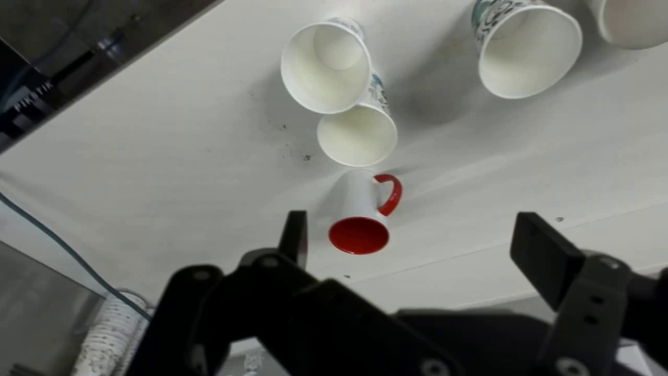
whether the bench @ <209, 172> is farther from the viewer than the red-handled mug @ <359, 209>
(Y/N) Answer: Y
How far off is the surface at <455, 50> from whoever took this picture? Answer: 45.8 cm
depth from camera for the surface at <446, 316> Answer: 9.5 cm
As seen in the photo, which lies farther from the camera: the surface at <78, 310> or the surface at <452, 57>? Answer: the surface at <78, 310>
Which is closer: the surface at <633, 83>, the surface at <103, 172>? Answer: the surface at <633, 83>
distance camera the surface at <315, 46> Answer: 46.2 cm
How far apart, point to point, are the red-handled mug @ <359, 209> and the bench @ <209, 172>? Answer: 26.5 cm
